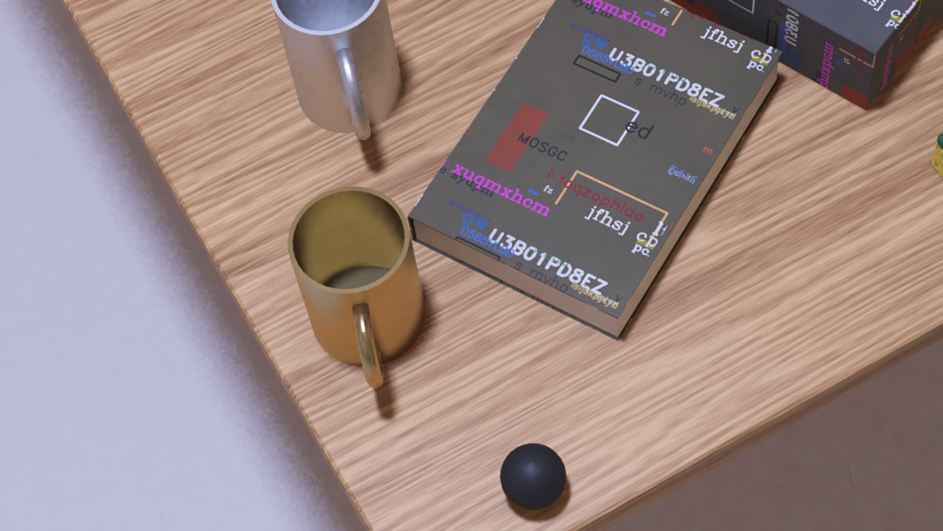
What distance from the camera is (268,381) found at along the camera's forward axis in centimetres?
198.9

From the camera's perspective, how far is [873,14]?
1287 millimetres

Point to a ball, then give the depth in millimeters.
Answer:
(533,476), 1184 millimeters

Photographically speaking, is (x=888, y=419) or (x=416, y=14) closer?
(x=416, y=14)

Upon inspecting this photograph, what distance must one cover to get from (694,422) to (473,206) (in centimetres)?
19.7

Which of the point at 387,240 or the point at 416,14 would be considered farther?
the point at 416,14

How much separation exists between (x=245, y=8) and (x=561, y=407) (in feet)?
1.25

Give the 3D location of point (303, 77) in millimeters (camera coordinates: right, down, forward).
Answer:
(-110, -123, 1309)

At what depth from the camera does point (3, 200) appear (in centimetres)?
211.4

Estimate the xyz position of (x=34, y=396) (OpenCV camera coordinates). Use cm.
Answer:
(-43.5, 13.0, 200.1)

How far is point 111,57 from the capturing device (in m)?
1.40

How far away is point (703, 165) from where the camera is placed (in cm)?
128.4

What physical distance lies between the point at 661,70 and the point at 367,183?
0.21 m

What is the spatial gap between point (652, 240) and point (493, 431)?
0.512ft

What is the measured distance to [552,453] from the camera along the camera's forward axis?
119.5 centimetres

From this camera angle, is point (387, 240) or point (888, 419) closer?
point (387, 240)

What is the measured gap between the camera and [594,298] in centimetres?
124.5

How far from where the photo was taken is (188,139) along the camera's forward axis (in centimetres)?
136.1
